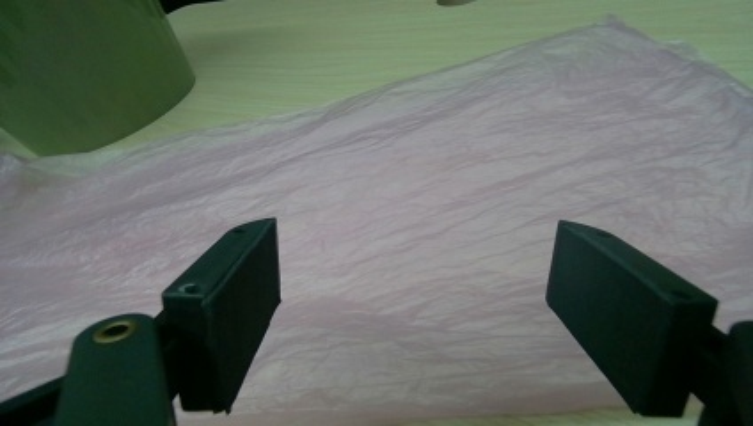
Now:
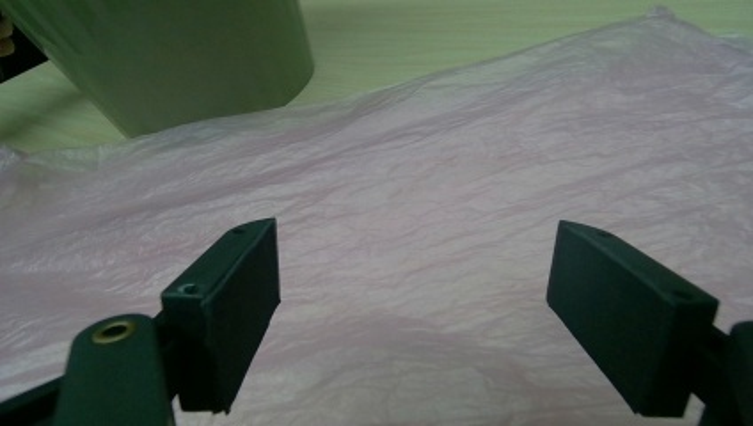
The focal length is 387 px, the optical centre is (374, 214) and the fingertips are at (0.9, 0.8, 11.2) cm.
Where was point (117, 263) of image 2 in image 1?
[102, 258]
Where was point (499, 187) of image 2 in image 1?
[445, 184]
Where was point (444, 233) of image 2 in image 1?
[394, 228]
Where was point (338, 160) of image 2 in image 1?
[302, 162]
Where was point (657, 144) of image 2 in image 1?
[591, 143]
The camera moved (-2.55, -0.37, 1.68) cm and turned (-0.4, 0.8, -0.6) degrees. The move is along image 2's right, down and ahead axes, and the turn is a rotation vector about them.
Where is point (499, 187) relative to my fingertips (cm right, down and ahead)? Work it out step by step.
Match in image 1: (445, 184)
Lens distortion: small
With the camera's turn undone = (445, 184) rotated by (0.4, -0.8, 0.6) degrees = (440, 182)
Shift in x = 440 − 499 = -59 px
Pixels from centre = 440 − 374 = 66 px
Depth = (focal length × move right − pixels from centre × move ahead) ÷ shift = (387 × (-2.55) − 66 × 1.68) ÷ (-59) = (-986.85 − 110.88) ÷ (-59) = -1097.73 ÷ (-59) = 18.6 cm
Right of the camera = (x − centre x) × depth ÷ focal length = (499 − 374) × 18.6 ÷ 387 = 6.0 cm
Down from the camera = (y − centre y) × depth ÷ focal length = (187 − 214) × 18.6 ÷ 387 = -1.3 cm
From the fingertips = (right, down, depth) − fingertips = (6.0, -1.3, 18.6) − (0.9, 0.8, 11.2) = (5.1, -2.1, 7.4) cm
Would closing now pinch that exact spot? no
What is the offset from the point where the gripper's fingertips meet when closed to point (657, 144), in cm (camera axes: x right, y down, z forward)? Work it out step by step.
Match in image 1: (591, 143)
Lens distortion: small
With the camera's turn undone = (591, 143) rotated by (0.4, -0.8, 0.6) degrees = (585, 143)
Shift in x = 585 − 657 = -72 px
Pixels from centre = 585 − 374 = 211 px
Depth = (focal length × move right − pixels from centre × move ahead) ÷ shift = (387 × (-2.55) − 211 × 1.68) ÷ (-72) = (-986.85 − 354.48) ÷ (-72) = -1341.33 ÷ (-72) = 18.6 cm
Right of the camera ≈ 13.8 cm
Down from the camera ≈ -3.4 cm
From the fingertips = (right, down, depth) − fingertips = (13.8, -3.4, 18.6) − (0.9, 0.8, 11.2) = (12.9, -4.2, 7.4) cm
Would closing now pinch that exact spot? no
